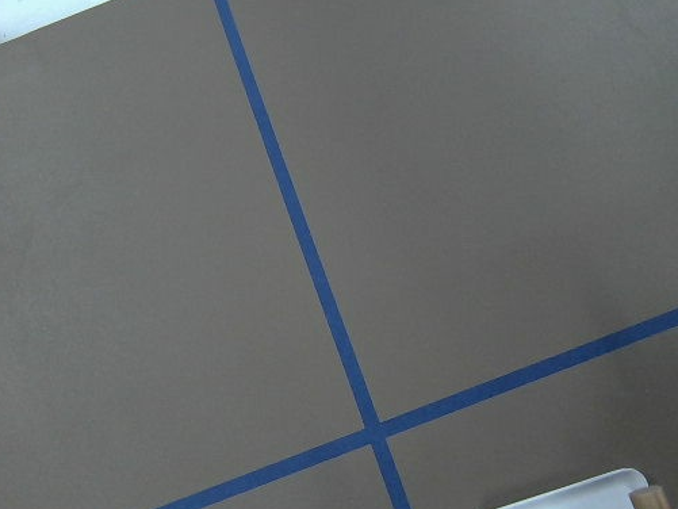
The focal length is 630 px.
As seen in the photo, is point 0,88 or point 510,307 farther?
point 0,88

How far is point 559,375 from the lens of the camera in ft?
1.299

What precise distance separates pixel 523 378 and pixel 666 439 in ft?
0.296

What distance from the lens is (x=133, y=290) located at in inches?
17.87

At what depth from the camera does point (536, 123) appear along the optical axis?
444mm

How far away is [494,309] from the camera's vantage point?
413mm

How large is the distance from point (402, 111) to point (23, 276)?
0.304 metres

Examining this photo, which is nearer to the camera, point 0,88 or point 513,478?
point 513,478

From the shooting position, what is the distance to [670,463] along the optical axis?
37.3 centimetres

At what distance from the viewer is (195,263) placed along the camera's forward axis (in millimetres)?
452

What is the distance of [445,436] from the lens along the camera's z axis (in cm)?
39.6

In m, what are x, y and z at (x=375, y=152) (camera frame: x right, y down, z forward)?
(0.027, -0.074, 0.456)

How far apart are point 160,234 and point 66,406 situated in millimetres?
134

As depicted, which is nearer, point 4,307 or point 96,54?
point 4,307

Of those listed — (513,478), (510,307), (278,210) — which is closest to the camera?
(513,478)

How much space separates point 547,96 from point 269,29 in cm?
22.0

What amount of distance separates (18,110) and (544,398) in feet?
1.489

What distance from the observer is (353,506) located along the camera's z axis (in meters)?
0.393

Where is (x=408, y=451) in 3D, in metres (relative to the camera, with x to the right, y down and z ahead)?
(0.044, 0.124, 0.397)

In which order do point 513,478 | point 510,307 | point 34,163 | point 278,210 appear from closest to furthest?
point 513,478 < point 510,307 < point 278,210 < point 34,163

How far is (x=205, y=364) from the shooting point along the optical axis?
16.98 inches

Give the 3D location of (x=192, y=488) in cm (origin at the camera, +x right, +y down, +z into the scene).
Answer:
(-9.4, 15.1, 41.0)

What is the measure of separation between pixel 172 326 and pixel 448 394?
0.194 meters
